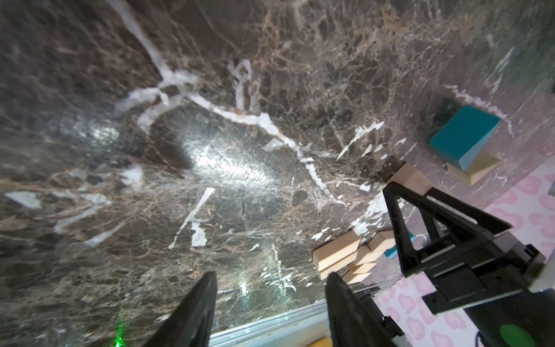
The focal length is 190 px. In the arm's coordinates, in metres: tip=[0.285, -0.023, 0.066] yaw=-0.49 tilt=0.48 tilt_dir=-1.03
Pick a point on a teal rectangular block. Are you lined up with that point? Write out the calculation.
Teal rectangular block: at (459, 140)
Going straight down, the gripper lands at: (238, 201)
Offset right in the picture: about 0.199 m
Offset up in the picture: about 0.007 m
Picture right, in the arm's axes = (cos(yaw), sin(yaw)) = (cos(-0.49), sin(-0.49)) = (0.882, -0.471)
Picture up, in the arm's axes = (-sin(yaw), cos(yaw)) = (0.471, 0.882)
Move = offset right * picture right + offset up * picture up = 0.199 * (0.882, -0.471) + 0.007 * (0.471, 0.882) = (0.179, -0.088) m
New position = tip + move = (0.285, -0.023) + (0.179, -0.088) = (0.464, -0.111) m
Length of the move = sqrt(0.179^2 + (-0.088)^2) = 0.199 m
Lined up (within 0.02 m)? 0.199 >= 0.02, so no
